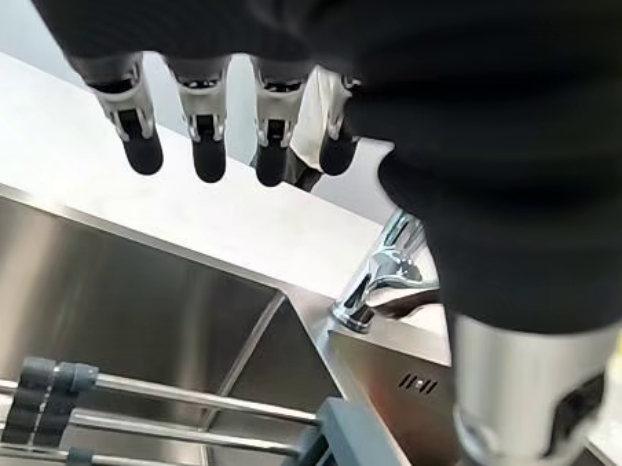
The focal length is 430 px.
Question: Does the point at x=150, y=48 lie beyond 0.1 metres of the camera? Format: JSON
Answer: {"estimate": false}

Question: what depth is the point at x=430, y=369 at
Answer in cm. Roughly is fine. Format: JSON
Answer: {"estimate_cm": 42}

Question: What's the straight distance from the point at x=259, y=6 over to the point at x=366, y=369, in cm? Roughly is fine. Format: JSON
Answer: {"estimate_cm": 38}

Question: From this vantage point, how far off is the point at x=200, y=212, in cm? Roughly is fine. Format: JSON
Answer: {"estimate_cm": 54}

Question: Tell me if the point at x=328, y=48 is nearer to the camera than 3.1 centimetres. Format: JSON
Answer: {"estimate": false}

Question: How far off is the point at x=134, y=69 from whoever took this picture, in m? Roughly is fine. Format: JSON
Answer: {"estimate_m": 0.13}

